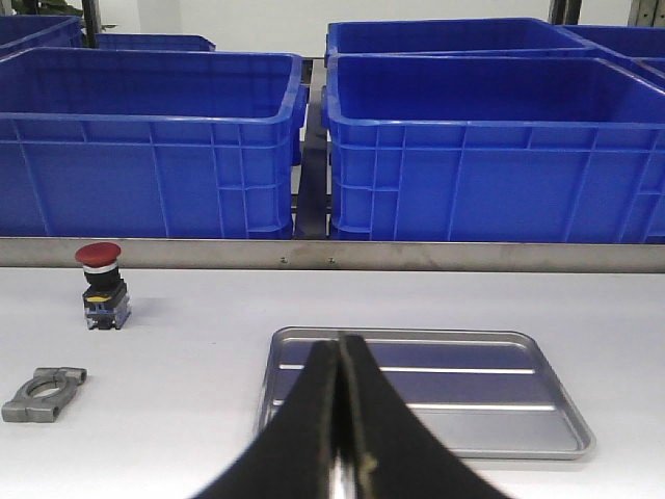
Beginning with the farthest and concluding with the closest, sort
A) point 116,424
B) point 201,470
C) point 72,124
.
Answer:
point 72,124 → point 116,424 → point 201,470

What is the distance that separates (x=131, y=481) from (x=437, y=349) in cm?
26.4

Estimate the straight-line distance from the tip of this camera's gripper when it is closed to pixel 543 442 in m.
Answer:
0.31

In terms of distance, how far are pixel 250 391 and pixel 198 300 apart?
15.6cm

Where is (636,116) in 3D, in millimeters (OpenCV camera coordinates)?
(410, -161, 689)

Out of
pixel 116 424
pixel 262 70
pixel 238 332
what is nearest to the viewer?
pixel 116 424

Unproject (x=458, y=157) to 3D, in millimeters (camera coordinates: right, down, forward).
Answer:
(139, -86, 552)

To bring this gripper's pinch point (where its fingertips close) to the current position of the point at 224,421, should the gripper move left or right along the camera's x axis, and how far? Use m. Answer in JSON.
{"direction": "left", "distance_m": 0.080}

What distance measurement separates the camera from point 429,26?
3.509 feet

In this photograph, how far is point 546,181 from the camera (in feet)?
1.86

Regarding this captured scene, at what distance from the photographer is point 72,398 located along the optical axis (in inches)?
15.68

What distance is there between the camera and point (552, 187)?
57.1 cm

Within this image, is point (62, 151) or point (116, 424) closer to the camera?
point (116, 424)

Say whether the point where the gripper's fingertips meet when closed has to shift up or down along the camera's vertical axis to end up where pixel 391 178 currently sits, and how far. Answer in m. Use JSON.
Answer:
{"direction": "up", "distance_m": 0.098}

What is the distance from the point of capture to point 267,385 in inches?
16.14

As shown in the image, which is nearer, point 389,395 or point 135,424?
point 389,395

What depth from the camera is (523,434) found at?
369 millimetres

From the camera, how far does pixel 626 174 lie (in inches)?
22.05

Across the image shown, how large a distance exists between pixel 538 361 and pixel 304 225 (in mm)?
303

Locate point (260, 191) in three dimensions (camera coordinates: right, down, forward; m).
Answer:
(-0.078, -0.052, 0.576)

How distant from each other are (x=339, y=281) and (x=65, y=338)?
278 millimetres

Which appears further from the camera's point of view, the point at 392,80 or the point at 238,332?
the point at 392,80

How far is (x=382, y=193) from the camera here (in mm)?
576

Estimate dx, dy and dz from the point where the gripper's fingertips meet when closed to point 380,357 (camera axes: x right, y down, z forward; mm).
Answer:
(42, 72, 332)

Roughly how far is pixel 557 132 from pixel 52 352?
53.0 cm

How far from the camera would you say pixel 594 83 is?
788 mm

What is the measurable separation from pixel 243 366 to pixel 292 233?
221 millimetres
